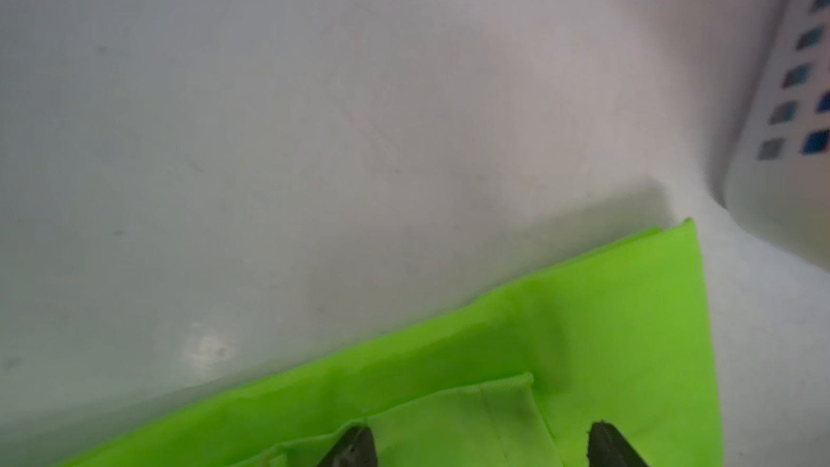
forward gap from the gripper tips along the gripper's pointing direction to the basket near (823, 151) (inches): 1.1
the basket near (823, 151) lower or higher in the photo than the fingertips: higher
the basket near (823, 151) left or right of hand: right
